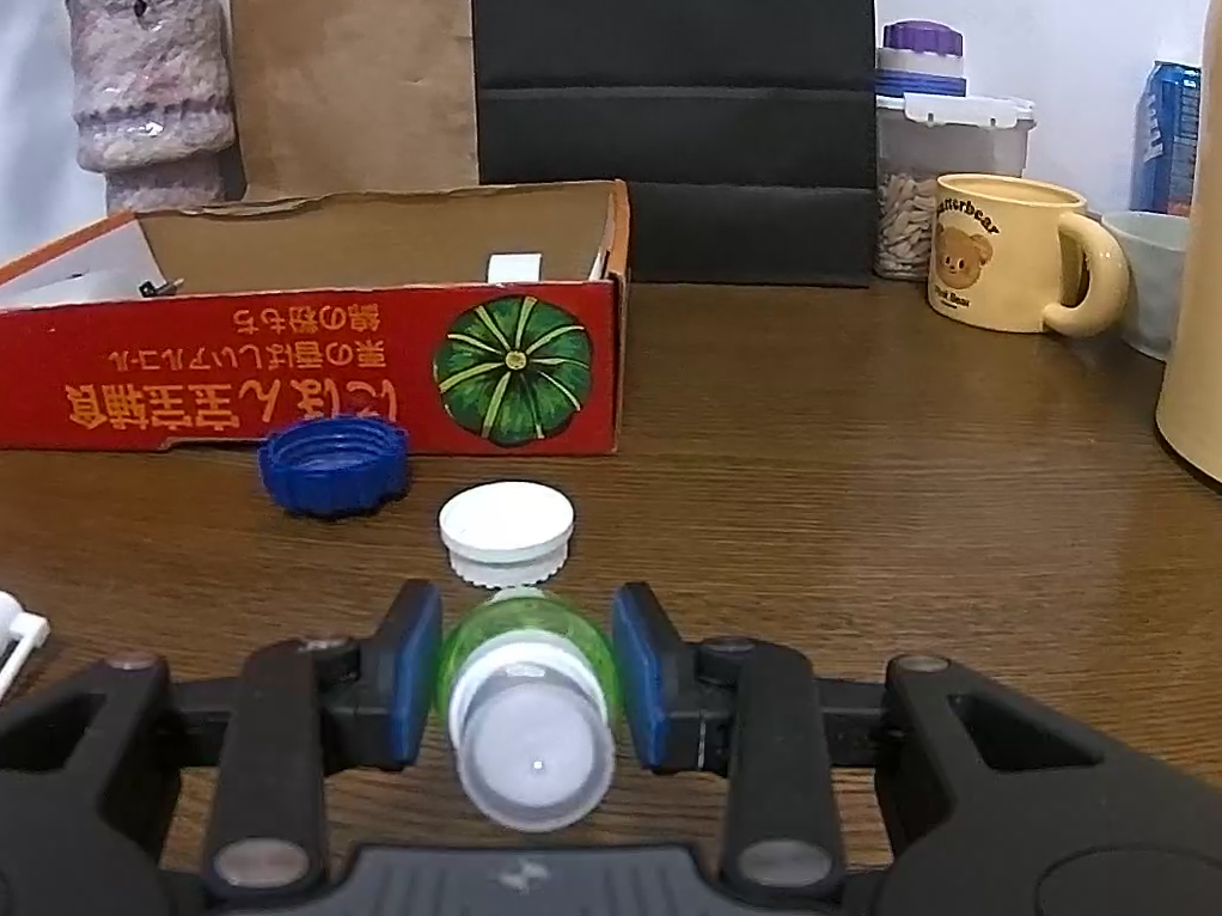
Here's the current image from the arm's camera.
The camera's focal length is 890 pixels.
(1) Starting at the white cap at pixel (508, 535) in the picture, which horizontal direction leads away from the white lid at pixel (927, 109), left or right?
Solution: left
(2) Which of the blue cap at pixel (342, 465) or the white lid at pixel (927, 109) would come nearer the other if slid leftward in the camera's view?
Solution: the white lid
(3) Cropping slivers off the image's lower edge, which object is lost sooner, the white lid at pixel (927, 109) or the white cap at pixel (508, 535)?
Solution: the white cap
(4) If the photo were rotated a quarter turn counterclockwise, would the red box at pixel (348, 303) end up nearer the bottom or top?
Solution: bottom
